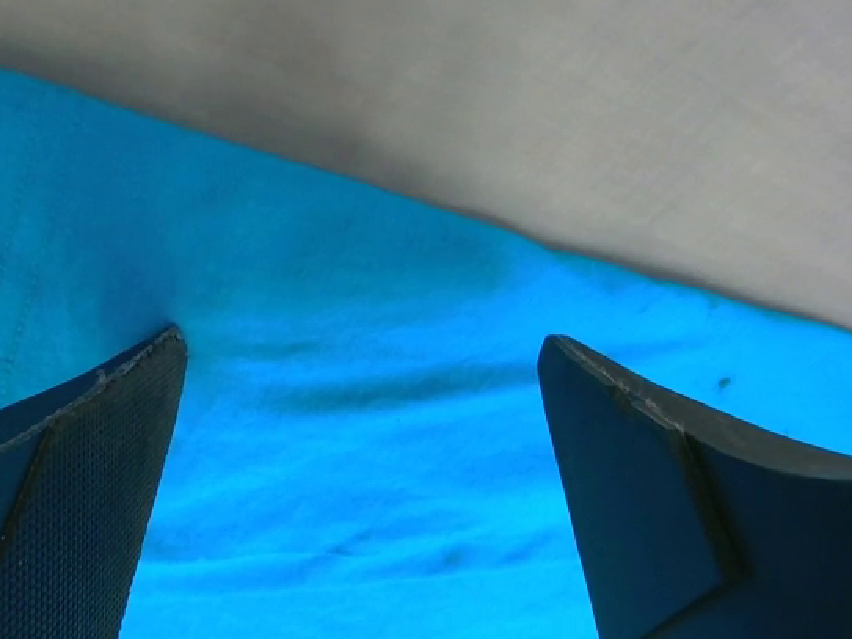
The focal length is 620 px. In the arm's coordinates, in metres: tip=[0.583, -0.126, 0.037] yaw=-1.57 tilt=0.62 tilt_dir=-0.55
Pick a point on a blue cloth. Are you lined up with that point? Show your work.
Blue cloth: at (360, 489)
Spot straight below the gripper: (347, 316)
Gap right in the picture: about 0.004 m
Gap up in the picture: about -0.060 m
Picture right, in the arm's axes = (cos(yaw), sin(yaw)) = (cos(-1.57), sin(-1.57)) = (0.001, -1.000)
Picture up, in the arm's axes = (-sin(yaw), cos(yaw)) = (1.000, 0.001)
Move = gap right * picture right + gap up * picture up = 0.004 * (0.001, -1.000) + (-0.060) * (1.000, 0.001) = (-0.060, -0.004) m
Goal = tip + move = (0.583, -0.126) + (-0.060, -0.004) = (0.523, -0.130) m
Length of the move = sqrt((-0.060)^2 + (-0.004)^2) = 0.060 m
Lined up (within 0.02 m)? 0.060 >= 0.02, so no
